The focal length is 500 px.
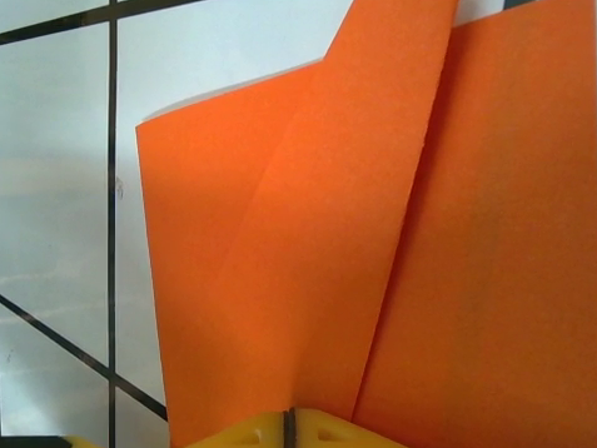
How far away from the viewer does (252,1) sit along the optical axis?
0.312ft

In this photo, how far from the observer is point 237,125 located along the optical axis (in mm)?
99

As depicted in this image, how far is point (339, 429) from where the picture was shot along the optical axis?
0.260ft

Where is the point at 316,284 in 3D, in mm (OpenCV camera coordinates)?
(3, 11, 87)

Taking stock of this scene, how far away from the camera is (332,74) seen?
0.269 ft

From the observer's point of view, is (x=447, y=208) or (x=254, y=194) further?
(x=254, y=194)

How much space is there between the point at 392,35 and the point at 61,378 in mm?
154

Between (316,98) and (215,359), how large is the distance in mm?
60

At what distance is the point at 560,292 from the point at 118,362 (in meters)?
0.118

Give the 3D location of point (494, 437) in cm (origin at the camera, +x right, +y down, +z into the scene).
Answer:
(2.8, 3.0, 6.9)

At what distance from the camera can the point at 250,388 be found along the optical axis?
101 mm

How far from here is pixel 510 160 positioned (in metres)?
0.066

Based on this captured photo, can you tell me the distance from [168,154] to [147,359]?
0.055 metres

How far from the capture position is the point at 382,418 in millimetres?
81

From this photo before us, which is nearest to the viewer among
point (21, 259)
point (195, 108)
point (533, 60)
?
point (533, 60)

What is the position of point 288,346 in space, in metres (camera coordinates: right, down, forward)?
(-0.002, 0.023, 0.093)

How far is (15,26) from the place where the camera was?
0.545ft

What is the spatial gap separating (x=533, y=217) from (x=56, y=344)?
0.517 feet

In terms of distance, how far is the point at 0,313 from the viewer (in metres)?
0.199

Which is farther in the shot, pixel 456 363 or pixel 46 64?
pixel 46 64

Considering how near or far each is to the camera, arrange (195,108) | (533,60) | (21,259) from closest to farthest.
1. (533,60)
2. (195,108)
3. (21,259)

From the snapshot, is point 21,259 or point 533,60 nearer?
point 533,60
